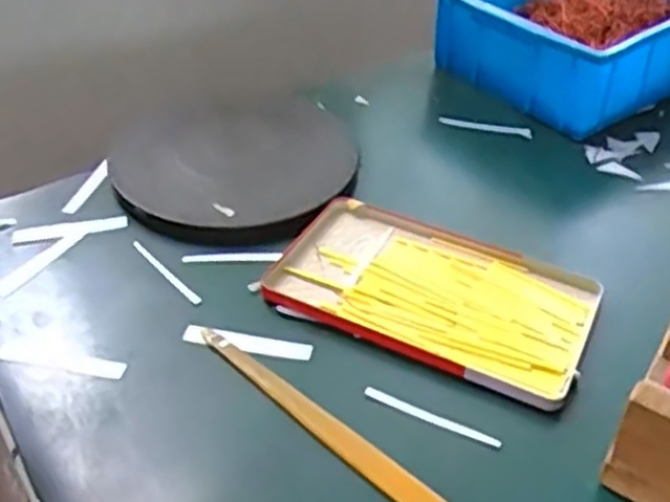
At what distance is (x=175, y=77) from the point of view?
1134 mm

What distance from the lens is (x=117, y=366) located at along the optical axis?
0.466 meters

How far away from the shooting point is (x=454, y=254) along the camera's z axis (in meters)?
0.549

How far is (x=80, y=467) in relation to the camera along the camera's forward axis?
420 millimetres

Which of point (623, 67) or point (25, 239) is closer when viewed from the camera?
point (25, 239)

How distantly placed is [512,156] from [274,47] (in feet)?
1.791

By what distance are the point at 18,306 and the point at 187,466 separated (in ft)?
0.560

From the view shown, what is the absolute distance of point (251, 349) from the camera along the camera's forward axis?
484mm

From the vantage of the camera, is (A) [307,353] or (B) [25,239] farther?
(B) [25,239]

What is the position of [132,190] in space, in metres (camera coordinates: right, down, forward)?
(-0.154, -0.046, 0.596)

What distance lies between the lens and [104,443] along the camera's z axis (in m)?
0.429

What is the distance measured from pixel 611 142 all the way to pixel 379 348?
0.319 metres

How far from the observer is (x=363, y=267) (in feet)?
1.767

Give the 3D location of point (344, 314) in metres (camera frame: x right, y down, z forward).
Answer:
(0.006, 0.040, 0.507)

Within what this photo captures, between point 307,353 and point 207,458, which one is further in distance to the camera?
point 307,353

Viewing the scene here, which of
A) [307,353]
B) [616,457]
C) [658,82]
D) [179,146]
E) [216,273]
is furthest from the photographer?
[658,82]

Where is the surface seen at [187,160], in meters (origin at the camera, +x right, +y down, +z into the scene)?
(-0.116, -0.071, 0.613)

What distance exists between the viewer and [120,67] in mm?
1075

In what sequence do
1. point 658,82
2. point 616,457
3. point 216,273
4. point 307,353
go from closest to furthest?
1. point 616,457
2. point 307,353
3. point 216,273
4. point 658,82

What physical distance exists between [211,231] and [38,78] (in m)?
0.583

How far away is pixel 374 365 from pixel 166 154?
25.7 centimetres

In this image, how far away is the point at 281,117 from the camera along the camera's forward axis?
65.2cm

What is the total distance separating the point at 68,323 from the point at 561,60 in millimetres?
438
